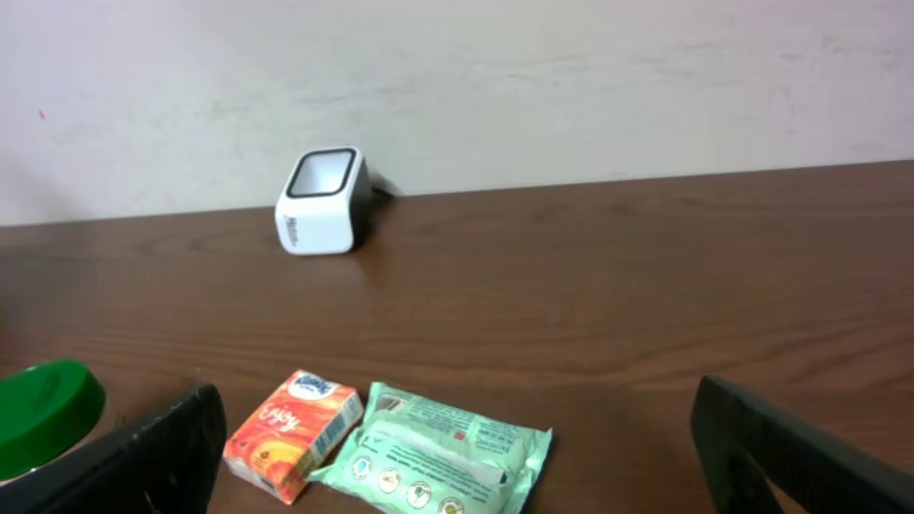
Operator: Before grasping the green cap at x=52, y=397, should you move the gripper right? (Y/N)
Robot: N
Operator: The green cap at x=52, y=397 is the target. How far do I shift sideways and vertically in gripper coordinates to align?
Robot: Go 0.222 m left and 0.105 m down.
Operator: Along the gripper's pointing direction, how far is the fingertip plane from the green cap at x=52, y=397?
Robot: Still 0.124 m.
